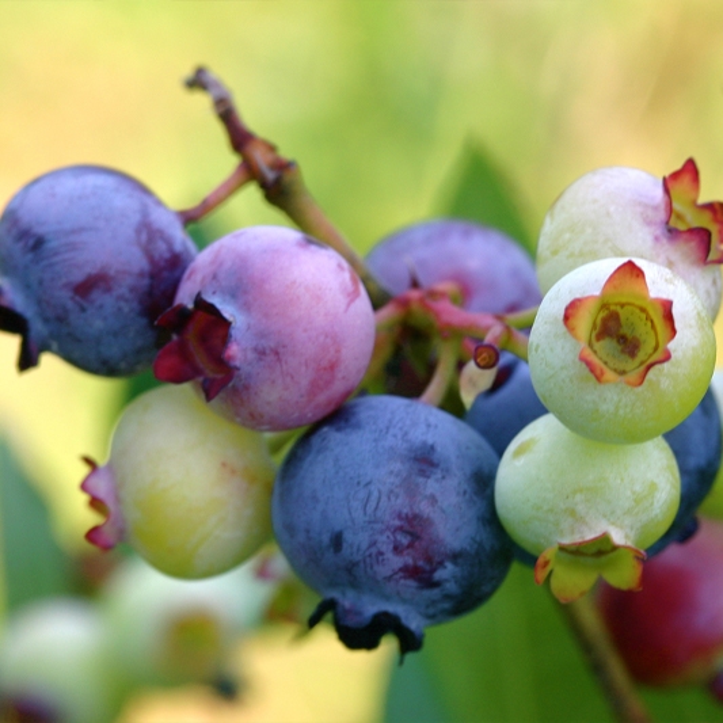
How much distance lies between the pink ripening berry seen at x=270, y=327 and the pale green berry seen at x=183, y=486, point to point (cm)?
about 1.4 cm

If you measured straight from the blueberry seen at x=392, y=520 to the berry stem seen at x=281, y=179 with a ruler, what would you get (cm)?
about 2.5 cm

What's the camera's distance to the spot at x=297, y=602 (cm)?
about 12.2 cm

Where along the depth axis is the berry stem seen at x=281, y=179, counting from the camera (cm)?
about 9.7 cm

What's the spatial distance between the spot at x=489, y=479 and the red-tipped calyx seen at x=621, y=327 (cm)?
about 1.5 cm

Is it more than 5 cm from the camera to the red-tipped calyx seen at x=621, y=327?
yes

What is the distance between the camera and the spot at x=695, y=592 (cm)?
about 12.5 cm

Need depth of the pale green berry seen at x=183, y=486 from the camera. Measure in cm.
about 9.4 cm

